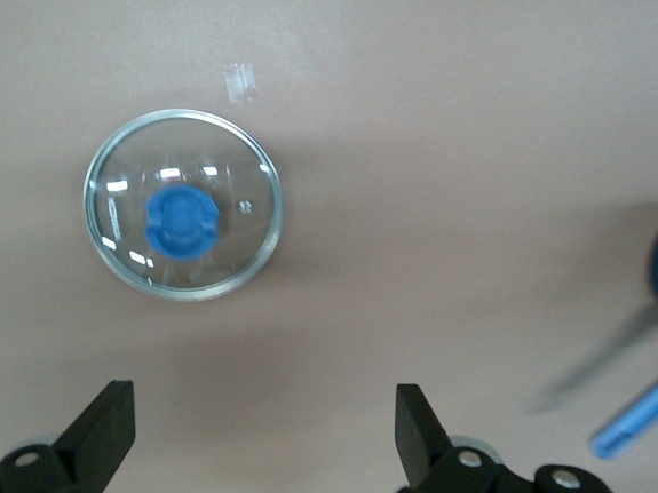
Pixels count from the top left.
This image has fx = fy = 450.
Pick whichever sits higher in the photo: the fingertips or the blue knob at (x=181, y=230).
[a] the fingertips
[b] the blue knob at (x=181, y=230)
b
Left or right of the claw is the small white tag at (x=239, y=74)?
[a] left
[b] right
a
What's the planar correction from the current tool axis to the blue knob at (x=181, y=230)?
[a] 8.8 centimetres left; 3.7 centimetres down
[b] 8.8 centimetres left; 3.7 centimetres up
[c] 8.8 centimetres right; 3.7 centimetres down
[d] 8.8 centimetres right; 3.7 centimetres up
b
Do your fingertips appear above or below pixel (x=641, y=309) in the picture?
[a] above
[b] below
b
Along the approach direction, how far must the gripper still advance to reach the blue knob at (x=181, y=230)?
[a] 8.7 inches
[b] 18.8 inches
a
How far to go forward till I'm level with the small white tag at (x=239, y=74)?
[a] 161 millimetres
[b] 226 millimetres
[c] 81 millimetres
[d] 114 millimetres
b
